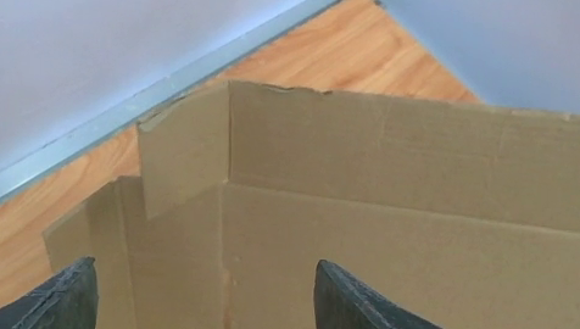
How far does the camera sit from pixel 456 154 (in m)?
0.258

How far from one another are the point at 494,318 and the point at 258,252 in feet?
0.427

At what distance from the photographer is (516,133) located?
0.250 m

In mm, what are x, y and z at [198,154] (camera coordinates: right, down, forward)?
(-46, -5, 259)

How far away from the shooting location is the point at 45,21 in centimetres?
36.4

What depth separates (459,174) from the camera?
26.3 centimetres

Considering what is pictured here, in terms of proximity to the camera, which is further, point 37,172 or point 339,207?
point 37,172

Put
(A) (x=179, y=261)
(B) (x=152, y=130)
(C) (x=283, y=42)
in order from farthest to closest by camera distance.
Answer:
(C) (x=283, y=42)
(A) (x=179, y=261)
(B) (x=152, y=130)

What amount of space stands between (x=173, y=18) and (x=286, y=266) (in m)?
0.300

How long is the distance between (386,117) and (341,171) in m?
0.034

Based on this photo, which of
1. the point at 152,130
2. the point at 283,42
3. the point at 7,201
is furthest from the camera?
the point at 283,42

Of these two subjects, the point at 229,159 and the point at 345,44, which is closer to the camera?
the point at 229,159

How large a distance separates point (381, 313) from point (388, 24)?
668 mm

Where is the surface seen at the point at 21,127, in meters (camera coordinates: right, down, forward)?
(-0.233, -0.034, 0.433)

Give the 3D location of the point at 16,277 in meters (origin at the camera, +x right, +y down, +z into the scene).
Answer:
(-0.223, 0.091, 0.397)

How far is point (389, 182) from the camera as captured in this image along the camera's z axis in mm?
270

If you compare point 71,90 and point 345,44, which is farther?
point 345,44

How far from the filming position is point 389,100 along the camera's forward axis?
0.252 metres

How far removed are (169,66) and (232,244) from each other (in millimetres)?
320

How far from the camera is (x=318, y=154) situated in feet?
0.879

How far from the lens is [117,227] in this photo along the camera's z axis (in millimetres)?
288

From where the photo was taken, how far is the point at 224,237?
0.975 feet
